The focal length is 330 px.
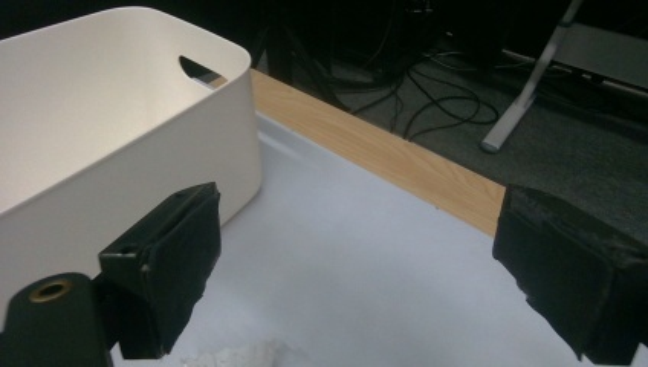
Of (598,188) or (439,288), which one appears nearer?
(439,288)

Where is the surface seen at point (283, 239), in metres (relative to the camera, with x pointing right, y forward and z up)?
(-0.037, 0.318, -0.053)

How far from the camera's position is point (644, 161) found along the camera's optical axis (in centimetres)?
133.2

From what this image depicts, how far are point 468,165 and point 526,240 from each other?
1334mm

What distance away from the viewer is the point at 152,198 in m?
0.223

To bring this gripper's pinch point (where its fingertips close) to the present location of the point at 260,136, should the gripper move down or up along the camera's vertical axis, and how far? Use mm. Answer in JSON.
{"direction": "up", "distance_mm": 67}

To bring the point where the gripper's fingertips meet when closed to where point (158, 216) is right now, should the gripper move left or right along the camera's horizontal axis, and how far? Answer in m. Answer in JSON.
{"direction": "left", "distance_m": 0.046}

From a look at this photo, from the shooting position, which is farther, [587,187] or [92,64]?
[587,187]

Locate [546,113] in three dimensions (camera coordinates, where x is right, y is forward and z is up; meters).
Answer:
(1.038, 1.527, 0.325)

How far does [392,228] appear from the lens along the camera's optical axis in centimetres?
32.8

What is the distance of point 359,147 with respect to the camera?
43.9cm

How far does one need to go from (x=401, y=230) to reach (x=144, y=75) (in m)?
0.315

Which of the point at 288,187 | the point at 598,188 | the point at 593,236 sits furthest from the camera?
the point at 598,188

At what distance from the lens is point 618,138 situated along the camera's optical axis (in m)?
1.421

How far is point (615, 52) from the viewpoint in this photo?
1245 millimetres

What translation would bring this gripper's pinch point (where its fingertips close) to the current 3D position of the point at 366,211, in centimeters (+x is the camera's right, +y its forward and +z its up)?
(3.6, 22.9, -2.0)

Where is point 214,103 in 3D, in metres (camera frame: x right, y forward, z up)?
(-0.074, 0.227, 0.055)

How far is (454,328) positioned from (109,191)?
26.7cm

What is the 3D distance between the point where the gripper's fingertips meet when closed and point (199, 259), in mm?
51

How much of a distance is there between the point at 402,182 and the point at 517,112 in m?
1.362

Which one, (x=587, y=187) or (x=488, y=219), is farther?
(x=587, y=187)

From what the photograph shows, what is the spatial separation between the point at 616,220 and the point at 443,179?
45.14 inches

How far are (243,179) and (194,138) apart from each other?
84mm

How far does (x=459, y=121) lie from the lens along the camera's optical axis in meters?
1.488

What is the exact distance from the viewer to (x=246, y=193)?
0.323m

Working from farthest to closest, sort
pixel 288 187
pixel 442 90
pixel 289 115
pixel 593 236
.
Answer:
pixel 442 90, pixel 289 115, pixel 288 187, pixel 593 236

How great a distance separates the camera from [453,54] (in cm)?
187.9
